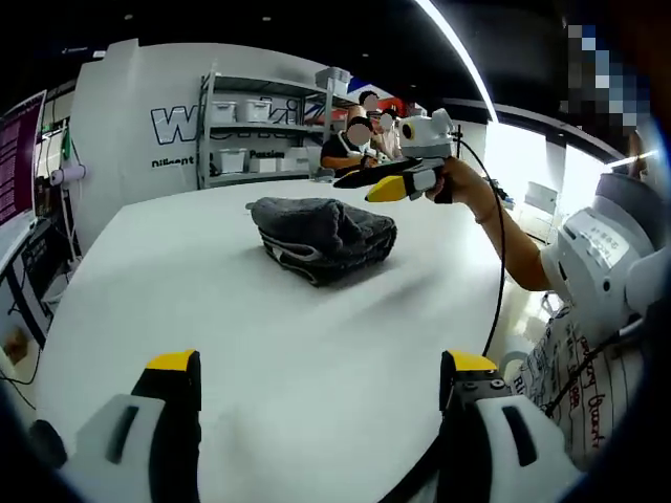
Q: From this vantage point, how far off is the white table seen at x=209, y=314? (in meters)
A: The depth is 0.211 m.
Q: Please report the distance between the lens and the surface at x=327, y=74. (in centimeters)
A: 232.4 cm from the camera.
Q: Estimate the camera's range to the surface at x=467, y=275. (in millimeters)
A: The surface at x=467, y=275 sits about 335 mm away.
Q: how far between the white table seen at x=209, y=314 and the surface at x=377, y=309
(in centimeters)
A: Around 19.2 cm, point to point.
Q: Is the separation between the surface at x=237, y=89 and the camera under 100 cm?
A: No
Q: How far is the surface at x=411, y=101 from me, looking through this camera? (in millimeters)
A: About 4418 mm from the camera.
